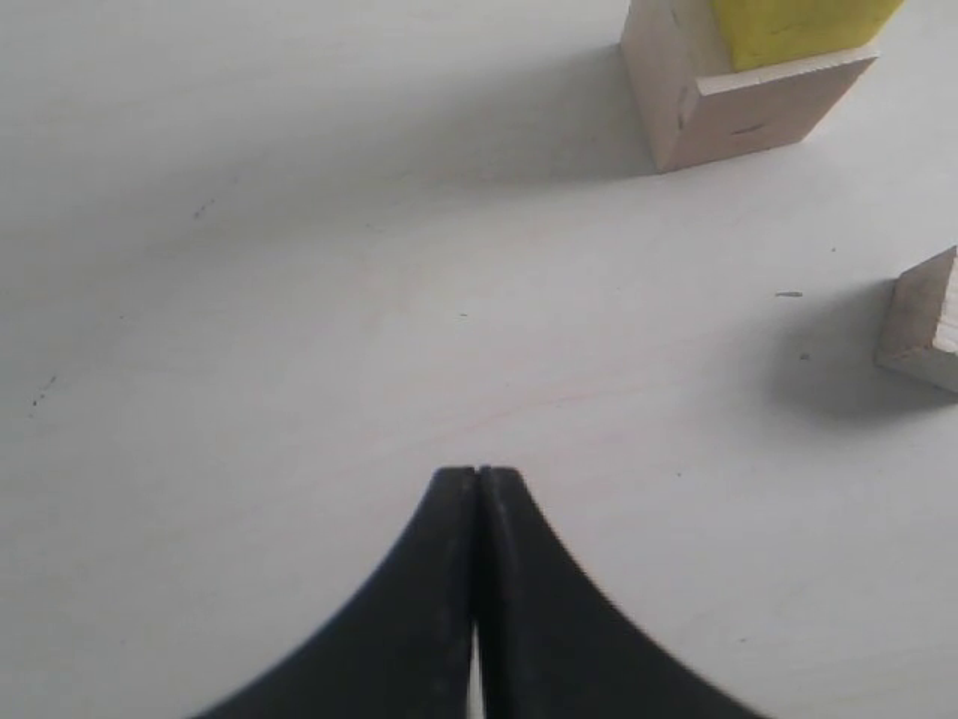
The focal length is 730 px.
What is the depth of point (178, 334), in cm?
38.0
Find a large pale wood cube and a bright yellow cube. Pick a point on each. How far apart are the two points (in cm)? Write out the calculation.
Large pale wood cube: pixel (707, 113), depth ≈ 32.9 cm
Bright yellow cube: pixel (767, 30), depth ≈ 28.8 cm
Offset in the image plane ≈ 2.3 cm
Depth offset = 32.9 - 28.8 = 4.1 cm
Total distance = sqrt(offset in the image plane^2 + depth offset^2) = sqrt(2.3^2 + 4.1^2) = 4.7 cm
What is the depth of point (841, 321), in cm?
37.0
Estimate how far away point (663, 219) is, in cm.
38.4
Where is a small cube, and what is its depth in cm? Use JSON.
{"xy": [919, 336], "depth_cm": 33.1}
